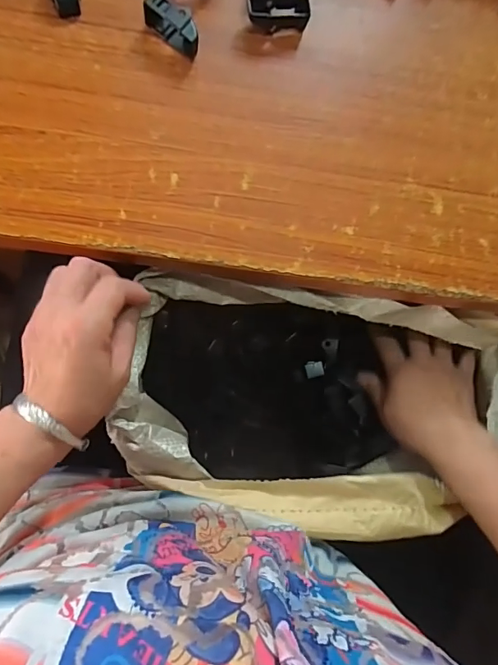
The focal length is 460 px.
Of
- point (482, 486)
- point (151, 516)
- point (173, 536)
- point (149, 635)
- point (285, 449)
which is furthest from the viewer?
point (285, 449)

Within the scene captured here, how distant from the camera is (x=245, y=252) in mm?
370

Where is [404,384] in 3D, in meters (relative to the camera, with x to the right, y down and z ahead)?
(0.150, 0.052, 0.459)

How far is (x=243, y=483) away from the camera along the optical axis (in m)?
0.378

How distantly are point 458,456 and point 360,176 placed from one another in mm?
249

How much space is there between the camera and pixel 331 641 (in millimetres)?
227

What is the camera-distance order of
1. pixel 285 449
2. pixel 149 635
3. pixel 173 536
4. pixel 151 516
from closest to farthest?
pixel 149 635, pixel 173 536, pixel 151 516, pixel 285 449

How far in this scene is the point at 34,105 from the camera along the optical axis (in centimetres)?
35.8

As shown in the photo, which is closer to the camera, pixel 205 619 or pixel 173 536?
pixel 205 619

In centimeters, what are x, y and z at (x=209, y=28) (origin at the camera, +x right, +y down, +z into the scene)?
(-3.4, -24.8, 39.3)

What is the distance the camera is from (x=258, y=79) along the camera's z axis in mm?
392

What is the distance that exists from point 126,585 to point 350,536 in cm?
22.1

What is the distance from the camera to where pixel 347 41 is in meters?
0.408

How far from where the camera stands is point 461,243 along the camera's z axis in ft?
1.295

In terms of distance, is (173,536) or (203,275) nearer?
(173,536)

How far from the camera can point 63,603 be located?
0.197 metres

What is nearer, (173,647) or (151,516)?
(173,647)

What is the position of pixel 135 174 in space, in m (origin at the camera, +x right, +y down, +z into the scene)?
(-0.090, -0.123, 0.363)

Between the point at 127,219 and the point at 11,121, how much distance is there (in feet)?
0.382

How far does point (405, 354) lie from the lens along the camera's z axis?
0.481 metres

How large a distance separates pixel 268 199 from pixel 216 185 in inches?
1.72

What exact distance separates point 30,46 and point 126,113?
0.092 meters

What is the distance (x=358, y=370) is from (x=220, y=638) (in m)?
0.357
